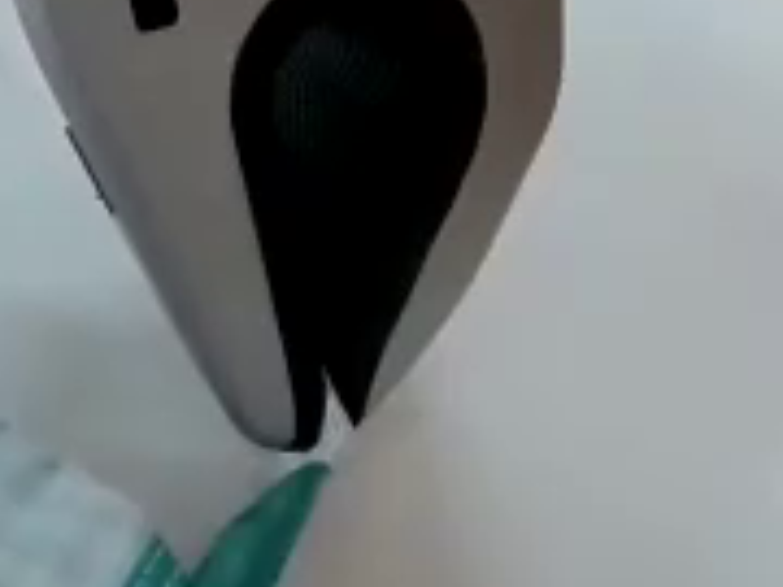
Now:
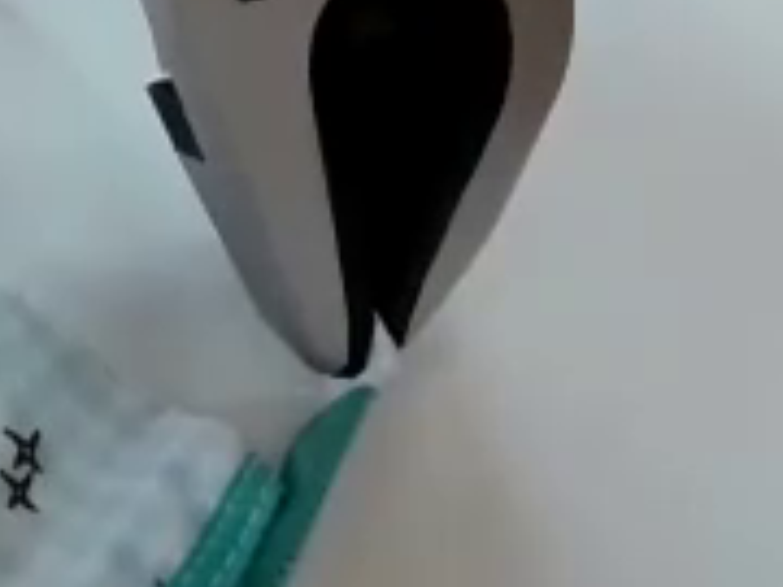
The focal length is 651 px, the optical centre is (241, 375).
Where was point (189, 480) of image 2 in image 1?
[83, 570]
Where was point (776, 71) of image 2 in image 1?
[781, 105]
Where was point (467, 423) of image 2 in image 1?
[432, 506]
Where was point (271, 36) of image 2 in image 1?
[182, 71]
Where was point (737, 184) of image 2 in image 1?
[741, 228]
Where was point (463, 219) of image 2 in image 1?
[425, 282]
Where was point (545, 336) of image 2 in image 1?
[526, 404]
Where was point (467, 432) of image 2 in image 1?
[431, 516]
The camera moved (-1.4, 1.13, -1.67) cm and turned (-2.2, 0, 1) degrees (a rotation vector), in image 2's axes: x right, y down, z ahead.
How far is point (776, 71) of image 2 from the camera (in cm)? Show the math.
Same point in image 1: (781, 105)
Lens distortion: too large to triangulate
Depth by eye ≈ 30.6 cm
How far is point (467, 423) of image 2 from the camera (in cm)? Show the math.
Same point in image 1: (432, 506)
Lens distortion: small
Without the rotation = (432, 506) rotated by (2.2, 0, -1) degrees = (433, 477)
Shift in y = 477 - 423 = 54 px
Pixels from centre = 477 - 375 = 102 px
Depth = (focal length * move down - pixels from centre * move ahead) / shift = (651 * 1.13 - 102 * (-1.67)) / 54 = (735.63 - (-170.34)) / 54 = 905.97 / 54 = 16.8 cm
